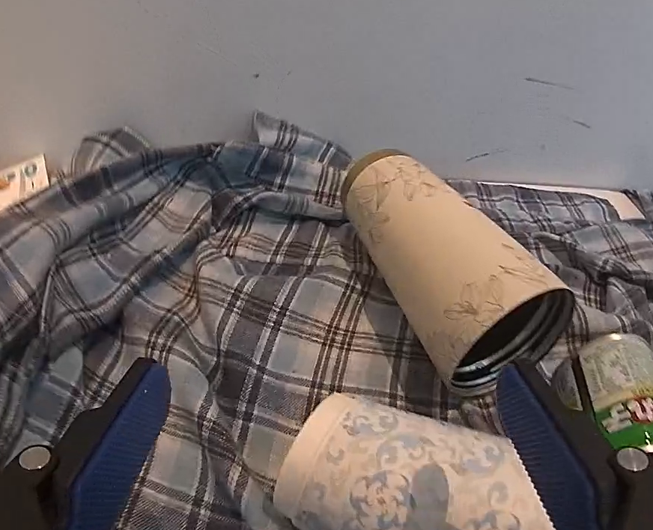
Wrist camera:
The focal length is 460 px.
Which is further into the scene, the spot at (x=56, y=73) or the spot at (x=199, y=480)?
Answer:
The more distant is the spot at (x=56, y=73).
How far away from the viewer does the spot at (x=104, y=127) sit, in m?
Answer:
0.354m.
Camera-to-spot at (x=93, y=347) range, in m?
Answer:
About 0.241m from the camera.
